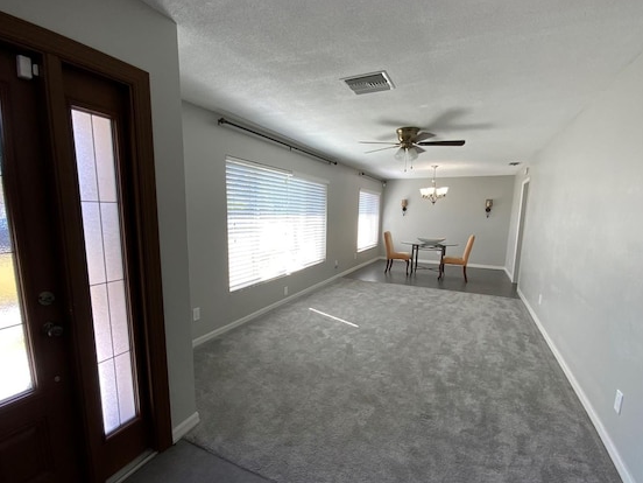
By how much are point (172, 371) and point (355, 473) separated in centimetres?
120

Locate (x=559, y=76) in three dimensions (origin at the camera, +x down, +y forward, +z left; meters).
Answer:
(-1.14, 2.09, -1.66)

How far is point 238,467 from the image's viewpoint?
159 centimetres

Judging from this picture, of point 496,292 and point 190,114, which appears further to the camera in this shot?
point 496,292

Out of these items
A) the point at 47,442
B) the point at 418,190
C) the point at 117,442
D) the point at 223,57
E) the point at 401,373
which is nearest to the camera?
the point at 47,442

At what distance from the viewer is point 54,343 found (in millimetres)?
1240

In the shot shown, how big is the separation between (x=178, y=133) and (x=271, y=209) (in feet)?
7.35

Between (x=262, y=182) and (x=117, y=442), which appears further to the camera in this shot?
(x=262, y=182)

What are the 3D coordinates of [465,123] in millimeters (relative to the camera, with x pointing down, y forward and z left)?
(-1260, 3182, -1540)

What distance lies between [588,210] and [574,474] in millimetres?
1841

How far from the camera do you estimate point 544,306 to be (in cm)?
344

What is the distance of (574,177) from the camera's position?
9.01 feet

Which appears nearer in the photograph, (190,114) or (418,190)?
(190,114)

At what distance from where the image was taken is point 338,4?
4.60 feet

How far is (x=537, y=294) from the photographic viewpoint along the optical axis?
3811mm

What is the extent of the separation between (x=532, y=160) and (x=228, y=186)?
191 inches

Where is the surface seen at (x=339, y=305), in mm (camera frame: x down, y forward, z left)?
(960, 4348, -270)

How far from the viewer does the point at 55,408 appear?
4.11 feet

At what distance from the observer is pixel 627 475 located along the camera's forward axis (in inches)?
60.7

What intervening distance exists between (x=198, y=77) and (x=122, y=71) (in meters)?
0.97

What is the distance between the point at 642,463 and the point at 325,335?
2.40 m

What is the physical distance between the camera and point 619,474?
62.8 inches

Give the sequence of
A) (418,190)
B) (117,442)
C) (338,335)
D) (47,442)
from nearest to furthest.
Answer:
(47,442)
(117,442)
(338,335)
(418,190)
